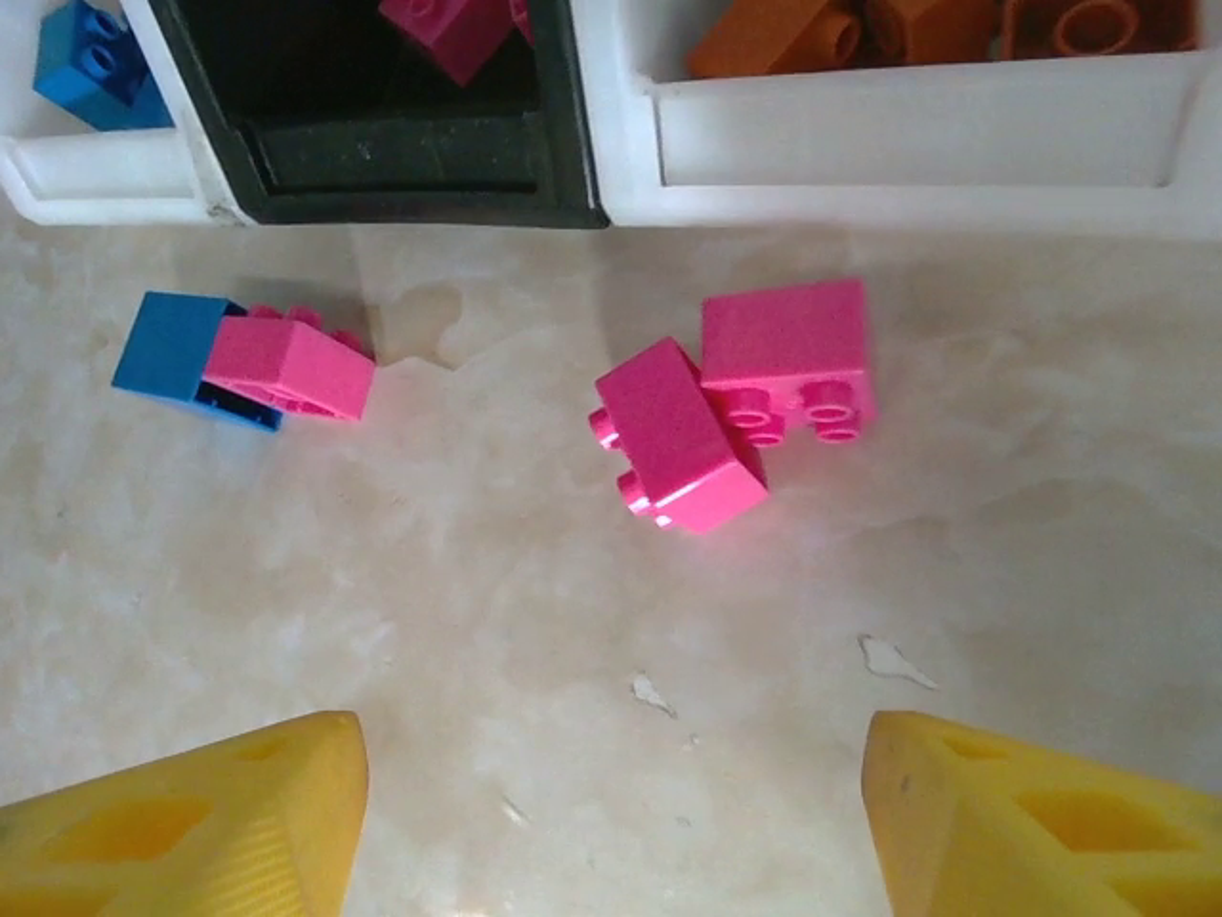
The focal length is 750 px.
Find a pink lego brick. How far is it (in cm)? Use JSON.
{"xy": [694, 476], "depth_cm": 14.6}
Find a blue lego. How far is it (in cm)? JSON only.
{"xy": [172, 339], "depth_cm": 21.8}
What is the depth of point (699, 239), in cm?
19.3
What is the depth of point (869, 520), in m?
0.160
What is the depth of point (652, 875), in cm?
15.9
